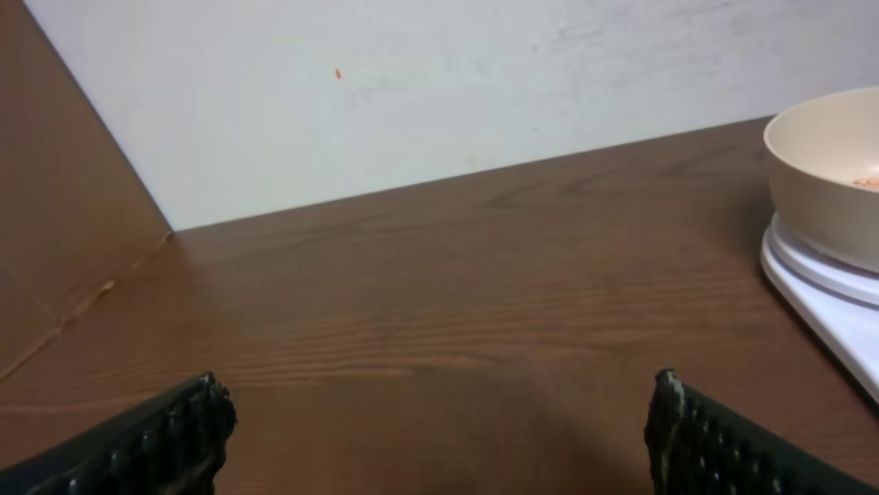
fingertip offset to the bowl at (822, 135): right by 27.3 cm, up by 0.5 cm, forward by 25.2 cm
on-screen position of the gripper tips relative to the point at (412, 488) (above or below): above
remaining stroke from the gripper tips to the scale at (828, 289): 16.0 cm
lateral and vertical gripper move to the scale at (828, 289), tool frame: right by 23.5 cm, down by 6.9 cm
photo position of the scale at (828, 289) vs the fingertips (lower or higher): higher
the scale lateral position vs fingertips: right by 23.5 cm
